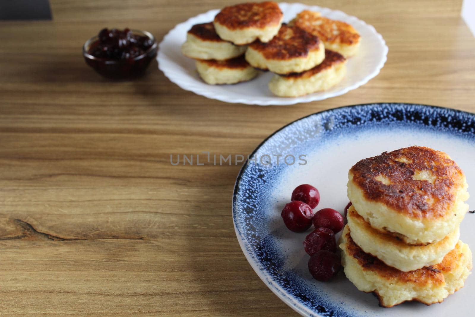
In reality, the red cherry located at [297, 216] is 2 centimetres wide.
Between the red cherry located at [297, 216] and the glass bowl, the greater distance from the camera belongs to the glass bowl.
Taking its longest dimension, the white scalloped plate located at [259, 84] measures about 20 centimetres.
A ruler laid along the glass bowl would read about 6 centimetres.
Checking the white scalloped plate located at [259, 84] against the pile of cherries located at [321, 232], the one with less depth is the pile of cherries.
